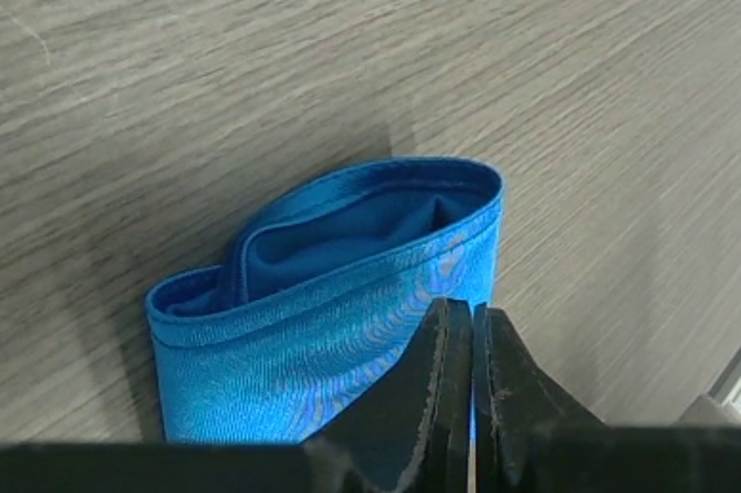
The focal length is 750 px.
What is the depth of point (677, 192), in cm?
35.7
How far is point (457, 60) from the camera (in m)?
0.200
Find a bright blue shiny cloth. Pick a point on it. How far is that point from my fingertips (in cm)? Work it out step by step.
Where the fingertips would meet: pixel (468, 319), depth ≈ 14.9 cm
Bright blue shiny cloth: pixel (274, 337), depth ≈ 13.9 cm
Ahead = object depth − fingertip depth = 13.9 − 14.9 = -1.0 cm
Right of the fingertips ≈ -3.6 cm
Down from the fingertips ≈ 0.2 cm
Distance = √(ahead² + right² + down²) = √((-1.0)² + (-3.6)² + 0.2²) = 3.7 cm
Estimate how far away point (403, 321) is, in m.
0.158
